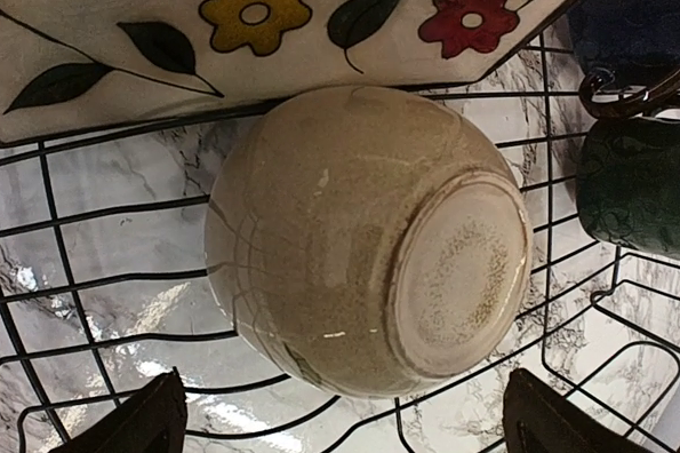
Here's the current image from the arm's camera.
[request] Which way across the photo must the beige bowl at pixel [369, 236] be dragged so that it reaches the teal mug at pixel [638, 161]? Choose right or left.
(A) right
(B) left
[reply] (A)
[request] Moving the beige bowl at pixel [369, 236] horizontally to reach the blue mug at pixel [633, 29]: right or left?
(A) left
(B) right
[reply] (B)
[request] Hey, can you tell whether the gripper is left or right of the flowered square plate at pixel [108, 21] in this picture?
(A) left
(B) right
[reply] (B)
